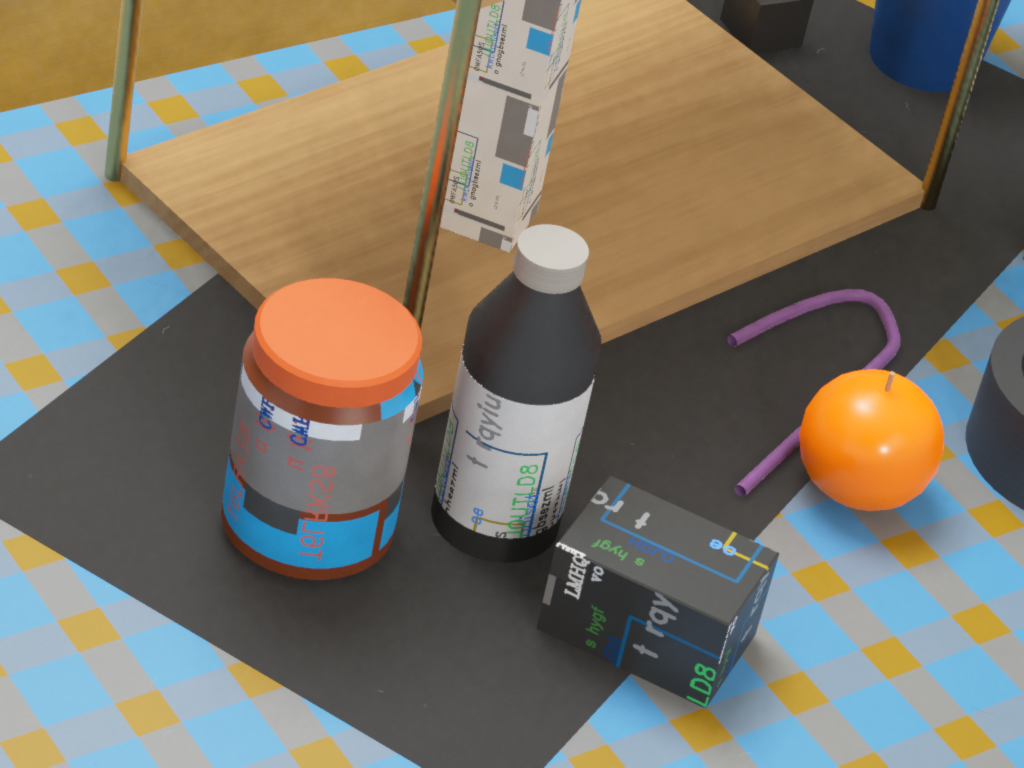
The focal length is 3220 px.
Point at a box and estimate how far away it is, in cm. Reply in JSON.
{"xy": [656, 591], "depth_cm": 134.3}
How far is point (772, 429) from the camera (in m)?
1.515
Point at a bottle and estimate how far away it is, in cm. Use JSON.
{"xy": [519, 404], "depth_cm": 135.7}
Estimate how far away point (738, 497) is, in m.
1.474
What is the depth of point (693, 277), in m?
1.577
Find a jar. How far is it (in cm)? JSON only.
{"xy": [322, 429], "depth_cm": 132.4}
